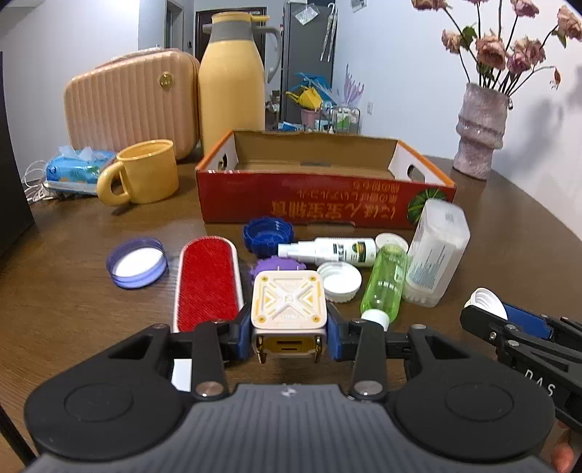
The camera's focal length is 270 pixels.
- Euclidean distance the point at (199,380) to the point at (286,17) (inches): 127.0
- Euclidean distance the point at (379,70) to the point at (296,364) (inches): 75.3
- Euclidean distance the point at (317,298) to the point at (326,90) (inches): 98.4
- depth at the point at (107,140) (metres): 0.446
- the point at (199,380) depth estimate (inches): 2.5
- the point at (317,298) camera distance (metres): 0.138
